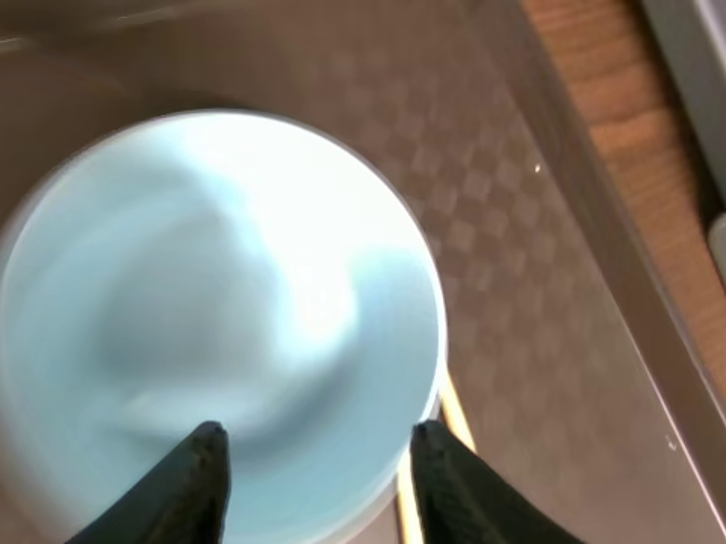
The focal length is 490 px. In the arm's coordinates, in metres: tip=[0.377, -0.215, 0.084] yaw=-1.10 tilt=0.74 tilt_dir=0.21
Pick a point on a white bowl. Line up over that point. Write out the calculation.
White bowl: pixel (209, 289)
Where the gripper would land: (259, 427)
Gap right in the image ≈ -0.020 m
Gap up in the image ≈ 0.047 m
Image right, in the arm's axes = (cos(yaw), sin(yaw)) = (cos(-1.10), sin(-1.10)) = (0.454, -0.891)
Image up, in the arm's axes = (-sin(yaw), cos(yaw)) = (0.891, 0.454)
Move = gap right × image right + gap up × image up = -0.020 × (0.454, -0.891) + 0.047 × (0.891, 0.454) = (0.033, 0.039) m
Target = tip + move = (0.377, -0.215) + (0.033, 0.039) = (0.410, -0.176) m
Length of the move = √(0.033² + 0.039²) = 0.051 m
Lined up before the move (within 0.02 m)? 0.051 ≥ 0.02, so no
